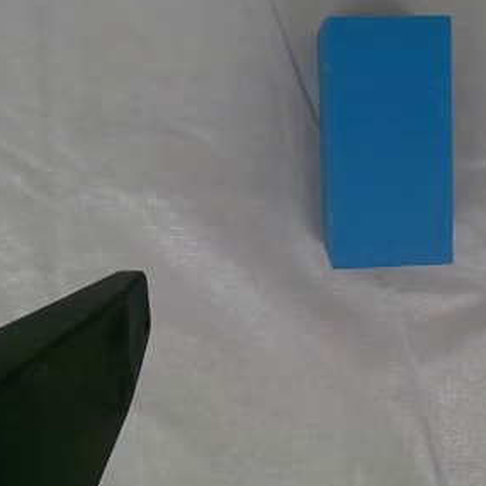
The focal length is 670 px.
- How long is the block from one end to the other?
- ~7.8 cm.
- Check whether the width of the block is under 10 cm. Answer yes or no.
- Yes.
